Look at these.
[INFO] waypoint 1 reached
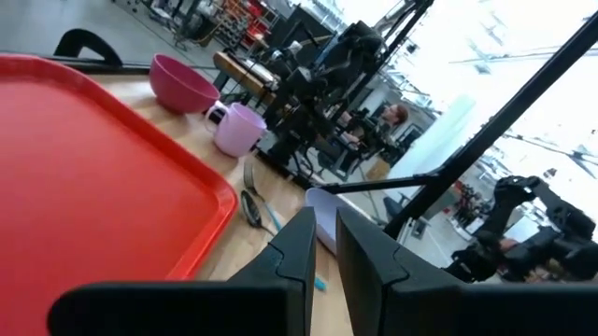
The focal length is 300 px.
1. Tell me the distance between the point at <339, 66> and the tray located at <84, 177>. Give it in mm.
418 mm
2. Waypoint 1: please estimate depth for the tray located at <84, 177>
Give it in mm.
334 mm
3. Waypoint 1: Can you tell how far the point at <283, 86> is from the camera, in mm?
592 mm
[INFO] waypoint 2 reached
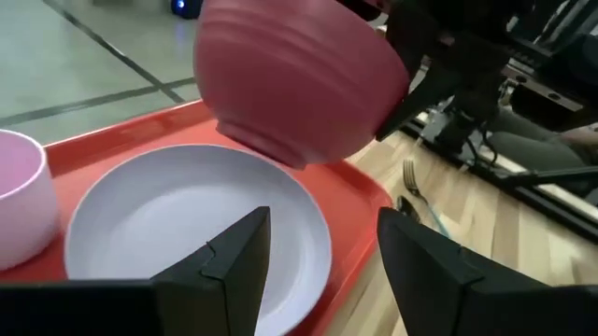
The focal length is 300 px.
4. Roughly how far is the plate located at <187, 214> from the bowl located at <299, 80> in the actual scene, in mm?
253 mm
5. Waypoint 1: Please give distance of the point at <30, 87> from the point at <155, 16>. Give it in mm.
5113 mm
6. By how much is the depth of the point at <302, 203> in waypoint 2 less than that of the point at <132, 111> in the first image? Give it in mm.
92 mm
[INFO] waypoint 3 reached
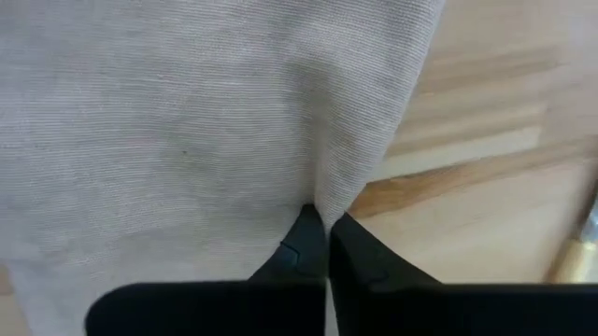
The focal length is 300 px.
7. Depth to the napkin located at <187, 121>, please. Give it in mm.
88 mm
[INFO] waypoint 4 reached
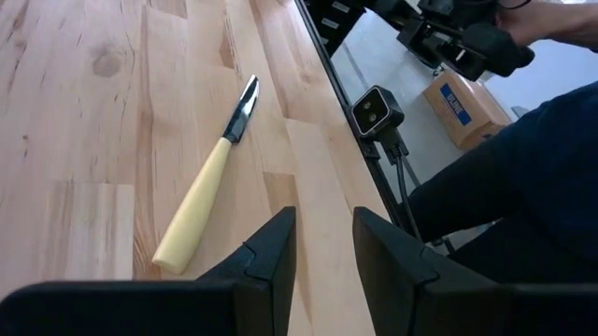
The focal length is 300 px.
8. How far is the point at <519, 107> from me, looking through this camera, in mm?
2509 mm
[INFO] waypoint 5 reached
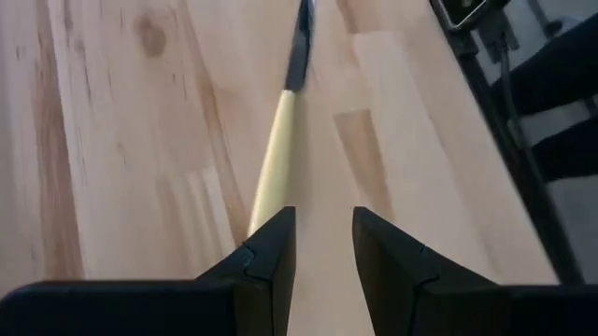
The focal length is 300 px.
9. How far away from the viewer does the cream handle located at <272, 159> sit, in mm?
204 mm
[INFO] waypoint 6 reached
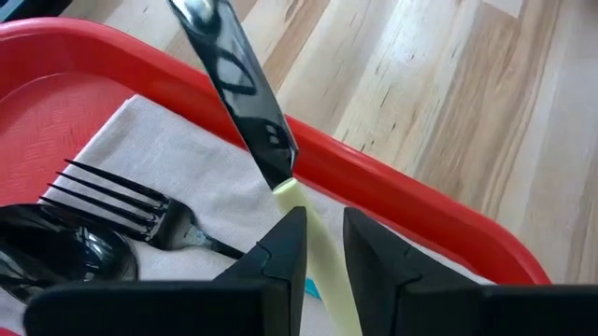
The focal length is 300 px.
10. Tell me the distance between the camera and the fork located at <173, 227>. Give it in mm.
155 mm
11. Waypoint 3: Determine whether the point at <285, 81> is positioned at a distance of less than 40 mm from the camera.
No
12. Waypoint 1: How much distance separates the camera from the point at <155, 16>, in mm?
4586 mm
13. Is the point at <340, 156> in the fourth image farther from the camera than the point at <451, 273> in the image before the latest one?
Yes
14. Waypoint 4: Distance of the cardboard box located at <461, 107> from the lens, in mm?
2499 mm
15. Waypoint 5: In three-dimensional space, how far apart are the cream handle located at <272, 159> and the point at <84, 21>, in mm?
172 mm
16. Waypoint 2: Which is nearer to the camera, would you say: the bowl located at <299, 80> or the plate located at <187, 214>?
The bowl
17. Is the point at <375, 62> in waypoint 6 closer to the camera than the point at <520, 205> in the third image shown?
No
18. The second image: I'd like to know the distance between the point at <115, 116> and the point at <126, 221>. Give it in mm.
1675 mm
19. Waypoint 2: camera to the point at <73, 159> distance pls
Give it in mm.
356 mm
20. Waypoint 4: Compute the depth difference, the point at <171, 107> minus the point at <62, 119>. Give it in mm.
51 mm
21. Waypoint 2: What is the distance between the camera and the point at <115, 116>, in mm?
1698 mm
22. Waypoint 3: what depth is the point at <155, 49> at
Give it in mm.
79 mm
